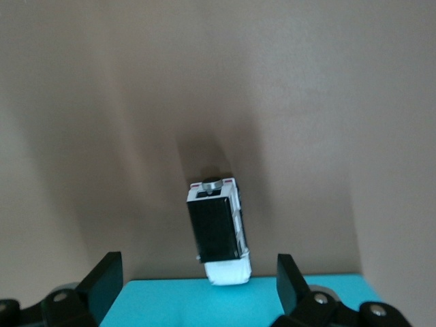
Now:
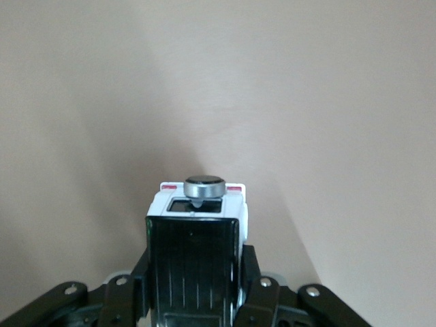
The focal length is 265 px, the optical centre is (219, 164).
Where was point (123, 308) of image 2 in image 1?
on the gripper
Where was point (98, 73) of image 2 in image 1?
[213, 36]
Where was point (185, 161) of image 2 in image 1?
[269, 134]
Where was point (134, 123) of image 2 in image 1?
[233, 89]
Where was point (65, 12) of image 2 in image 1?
out of view
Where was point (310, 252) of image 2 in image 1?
[360, 245]
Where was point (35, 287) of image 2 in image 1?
[124, 205]
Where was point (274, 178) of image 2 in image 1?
[348, 169]
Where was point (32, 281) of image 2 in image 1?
[122, 200]
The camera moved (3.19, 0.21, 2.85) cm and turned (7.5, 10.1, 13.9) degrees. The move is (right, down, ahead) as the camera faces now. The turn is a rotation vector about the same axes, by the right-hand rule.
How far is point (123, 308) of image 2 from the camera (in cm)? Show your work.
Same point in image 1: it moves with the camera, so can't triangulate
Depth by eye ≈ 9.6 cm
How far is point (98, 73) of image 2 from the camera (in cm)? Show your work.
Same point in image 1: (213, 36)
Lens distortion: small
Corrected for the turn = (213, 36) rotated by (-7.5, -10.1, -13.9) degrees = (141, 84)
Shift in x = 141 - 98 = 43 px
Pixels from centre = 141 - 219 = -78 px
Depth = (focal length × move right - pixels from centre × move ahead) / shift = (265 × 3.19 - (-78) × 2.85) / 43 = (845.35 - (-222.3)) / 43 = 1067.65 / 43 = 24.8 cm
